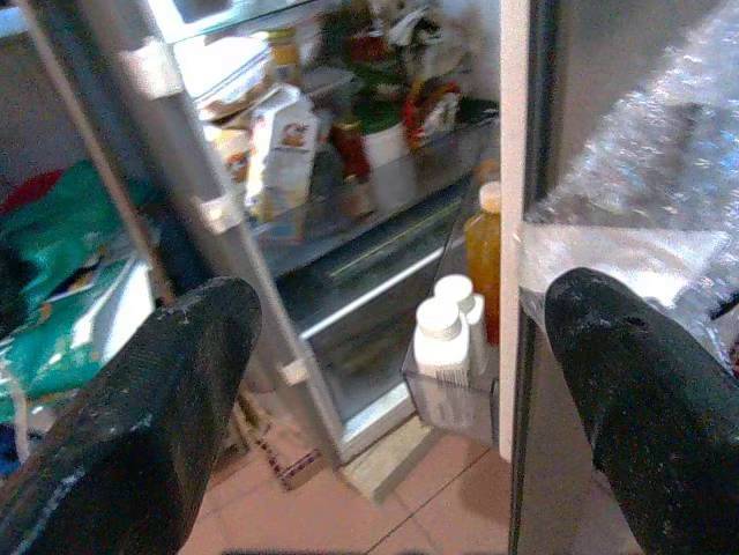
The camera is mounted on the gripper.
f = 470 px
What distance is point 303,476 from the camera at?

Around 907 mm.

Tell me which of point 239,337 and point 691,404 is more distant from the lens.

Point 239,337.

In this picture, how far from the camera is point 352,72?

Around 764 mm.

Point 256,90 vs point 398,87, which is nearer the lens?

Point 256,90.

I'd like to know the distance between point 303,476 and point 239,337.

Around 906 mm.

